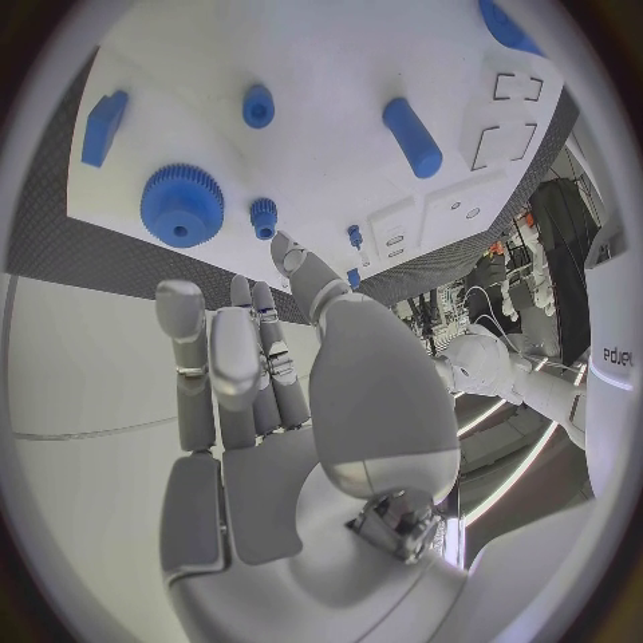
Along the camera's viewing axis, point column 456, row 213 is 187 millimetres out.
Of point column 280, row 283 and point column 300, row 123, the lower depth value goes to point column 300, row 123.
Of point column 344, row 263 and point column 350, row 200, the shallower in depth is point column 350, row 200.
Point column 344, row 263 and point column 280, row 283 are 104 millimetres apart.
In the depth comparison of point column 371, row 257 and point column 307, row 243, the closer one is point column 307, row 243.
